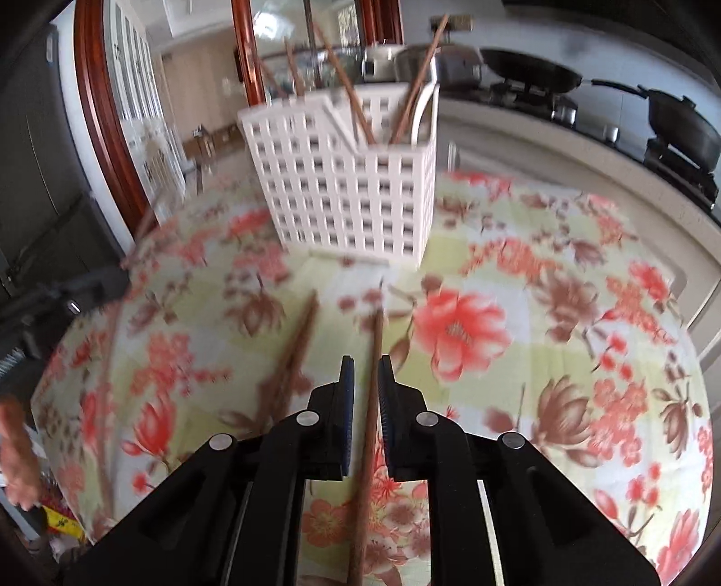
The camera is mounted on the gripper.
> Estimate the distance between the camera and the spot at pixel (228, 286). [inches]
10 inches.
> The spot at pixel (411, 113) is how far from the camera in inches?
8 inches.
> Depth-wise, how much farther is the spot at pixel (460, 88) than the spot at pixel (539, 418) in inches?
25 inches.
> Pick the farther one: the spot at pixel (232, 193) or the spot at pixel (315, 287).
The spot at pixel (232, 193).
